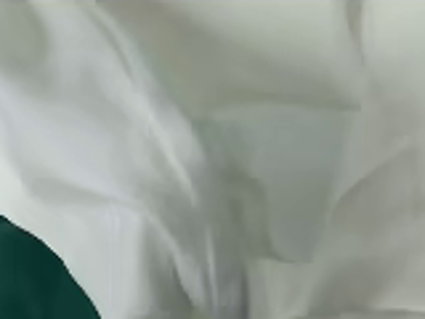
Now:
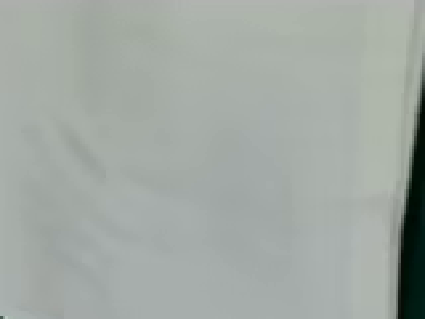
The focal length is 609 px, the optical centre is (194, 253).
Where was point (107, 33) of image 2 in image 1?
out of view
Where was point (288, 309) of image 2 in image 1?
out of view
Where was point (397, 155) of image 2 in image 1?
out of view
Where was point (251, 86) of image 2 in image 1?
out of view
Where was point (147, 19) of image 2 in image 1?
out of view
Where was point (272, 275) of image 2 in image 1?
out of view
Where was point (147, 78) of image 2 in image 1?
out of view
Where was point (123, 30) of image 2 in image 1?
out of view
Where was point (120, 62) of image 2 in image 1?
out of view
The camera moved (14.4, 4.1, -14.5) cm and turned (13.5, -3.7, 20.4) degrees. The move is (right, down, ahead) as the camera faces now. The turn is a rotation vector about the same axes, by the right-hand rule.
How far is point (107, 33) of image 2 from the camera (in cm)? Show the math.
Same point in image 1: out of view, so can't triangulate
Estimated depth ~ 33.8 cm
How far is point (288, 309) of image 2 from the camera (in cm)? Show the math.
Same point in image 1: out of view, so can't triangulate
Estimated depth ~ 33.6 cm
